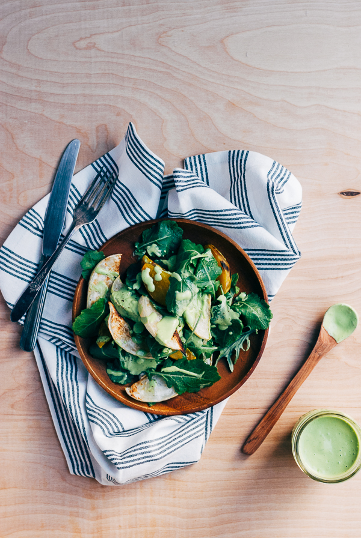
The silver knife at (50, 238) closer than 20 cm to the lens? no
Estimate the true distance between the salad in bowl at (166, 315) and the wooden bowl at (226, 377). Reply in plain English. About 9.9 cm apart.
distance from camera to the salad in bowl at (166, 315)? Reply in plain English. It's 51.8 cm away.
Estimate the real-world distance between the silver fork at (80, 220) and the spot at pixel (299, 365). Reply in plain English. It comes to 28.7 cm.
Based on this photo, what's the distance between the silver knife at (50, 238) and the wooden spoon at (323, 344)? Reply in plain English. My estimate is 31.5 cm.
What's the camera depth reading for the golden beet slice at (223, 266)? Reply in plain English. Approximately 53.9 cm.
